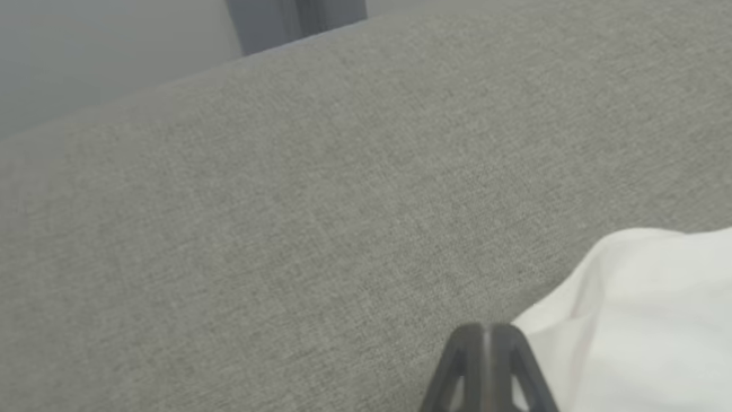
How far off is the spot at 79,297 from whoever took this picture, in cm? 17.1 cm
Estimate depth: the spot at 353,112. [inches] 8.5 in
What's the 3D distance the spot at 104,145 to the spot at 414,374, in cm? 13.3 cm
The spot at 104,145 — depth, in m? 0.212 m
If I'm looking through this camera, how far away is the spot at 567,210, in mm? 179 mm
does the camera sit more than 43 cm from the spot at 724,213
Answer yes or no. no
